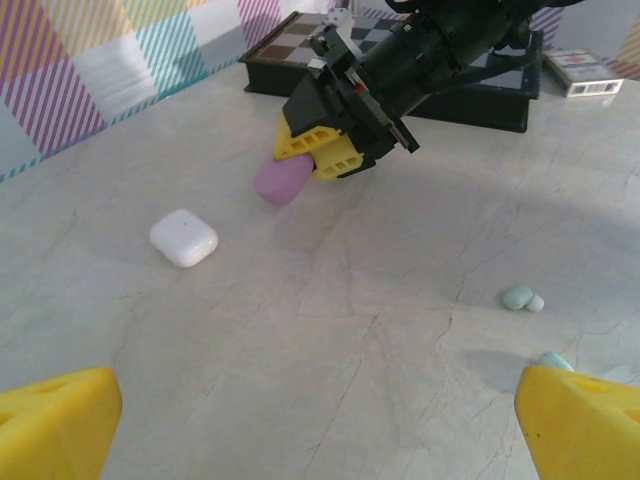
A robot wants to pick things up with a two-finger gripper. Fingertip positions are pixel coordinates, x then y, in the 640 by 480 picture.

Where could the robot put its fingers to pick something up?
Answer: [[155, 266], [215, 222]]

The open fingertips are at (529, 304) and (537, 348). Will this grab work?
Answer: No

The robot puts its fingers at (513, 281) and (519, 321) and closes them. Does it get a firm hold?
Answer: Yes

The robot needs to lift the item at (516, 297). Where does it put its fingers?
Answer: [[517, 283], [522, 319]]

